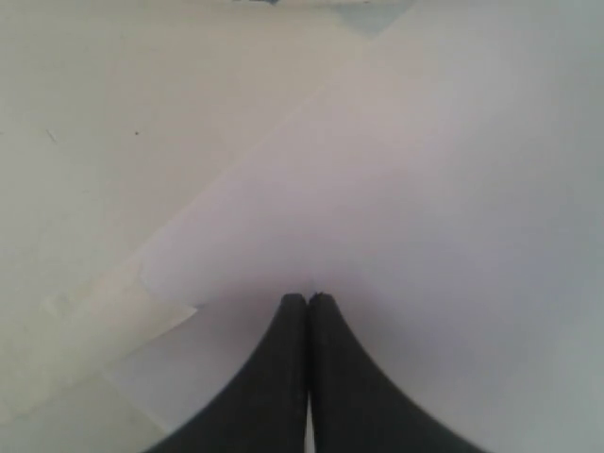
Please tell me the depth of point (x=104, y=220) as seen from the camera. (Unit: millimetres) 123mm
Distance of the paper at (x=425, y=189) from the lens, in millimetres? 162mm
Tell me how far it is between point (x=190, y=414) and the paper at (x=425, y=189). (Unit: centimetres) 10.2cm
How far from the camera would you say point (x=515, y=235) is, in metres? 0.170m
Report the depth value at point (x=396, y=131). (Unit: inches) 6.5in
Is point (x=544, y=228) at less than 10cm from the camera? No
